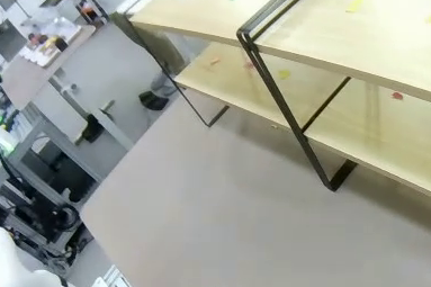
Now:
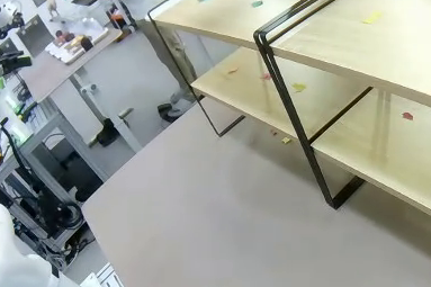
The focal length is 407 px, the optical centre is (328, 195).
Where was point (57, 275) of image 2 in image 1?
[67, 285]
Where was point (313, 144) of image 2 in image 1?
[306, 133]
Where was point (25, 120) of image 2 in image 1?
[9, 129]
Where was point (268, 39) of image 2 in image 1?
[252, 37]
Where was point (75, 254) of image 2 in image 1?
[76, 255]
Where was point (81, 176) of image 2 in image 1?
[72, 176]
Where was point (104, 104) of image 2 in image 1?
[85, 101]
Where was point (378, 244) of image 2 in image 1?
[379, 223]
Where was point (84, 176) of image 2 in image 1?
[75, 175]
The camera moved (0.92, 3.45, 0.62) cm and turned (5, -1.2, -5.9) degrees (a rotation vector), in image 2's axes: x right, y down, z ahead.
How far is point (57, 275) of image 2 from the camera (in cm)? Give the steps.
In image 1: (67, 285)
Lens distortion: too large to triangulate
Depth by eye: about 79.2 cm
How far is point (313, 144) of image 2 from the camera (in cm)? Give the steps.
In image 1: (306, 133)
Lens distortion: small
Corrected for the turn = (306, 133) rotated by (-5, 1.2, 5.9) degrees = (319, 167)
Disparity in y = 167 - 144 = 23 px
Pixels from centre = 167 - 195 = -28 px
Depth = (focal length * move down - pixels from centre * move ahead) / disparity = (407 * 3.45 - (-28) * 0.62) / 23 = (1404.15 - (-17.36)) / 23 = 1421.51 / 23 = 61.8 cm
